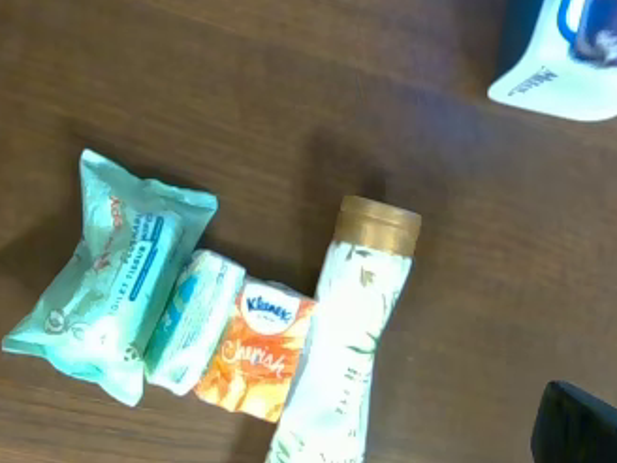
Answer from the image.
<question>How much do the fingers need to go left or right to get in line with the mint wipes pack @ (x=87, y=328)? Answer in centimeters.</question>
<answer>left 7.8 centimeters</answer>
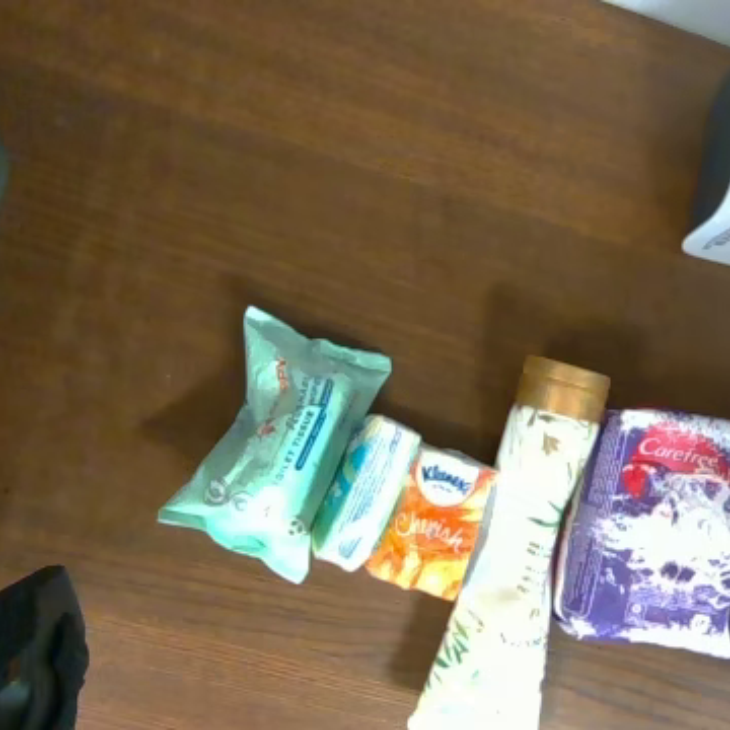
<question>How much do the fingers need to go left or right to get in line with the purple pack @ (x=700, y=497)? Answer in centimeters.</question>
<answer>right 14.7 centimeters</answer>
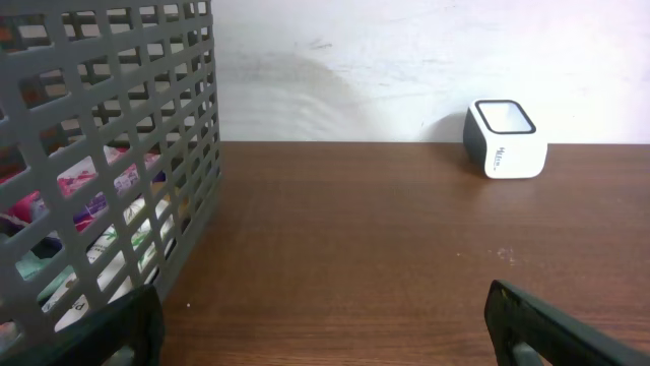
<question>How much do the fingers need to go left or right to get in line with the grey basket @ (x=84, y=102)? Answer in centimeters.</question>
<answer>left 12.2 centimeters</answer>
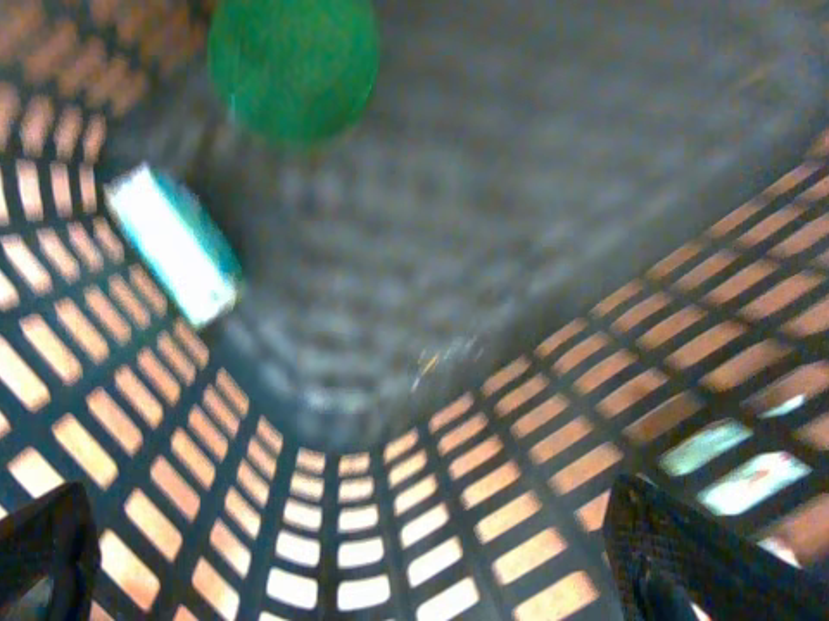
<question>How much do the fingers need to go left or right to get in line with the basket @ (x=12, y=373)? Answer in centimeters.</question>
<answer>left 11.2 centimeters</answer>
